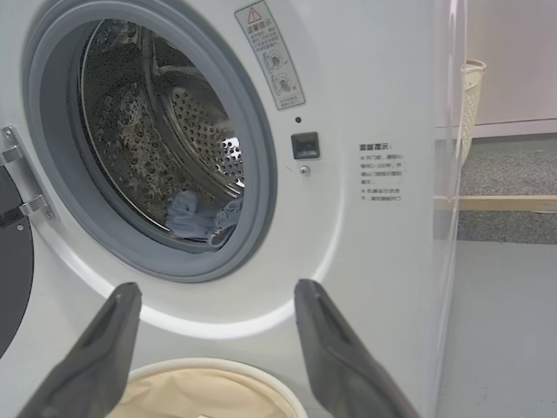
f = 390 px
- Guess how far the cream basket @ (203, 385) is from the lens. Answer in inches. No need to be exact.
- 20 inches
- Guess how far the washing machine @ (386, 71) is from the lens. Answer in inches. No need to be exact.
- 11 inches
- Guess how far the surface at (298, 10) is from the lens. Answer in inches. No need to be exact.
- 11 inches
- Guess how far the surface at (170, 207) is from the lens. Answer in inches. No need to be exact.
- 23 inches
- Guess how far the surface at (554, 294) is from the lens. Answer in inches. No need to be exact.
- 33 inches
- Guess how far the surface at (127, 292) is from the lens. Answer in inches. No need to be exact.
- 4 inches
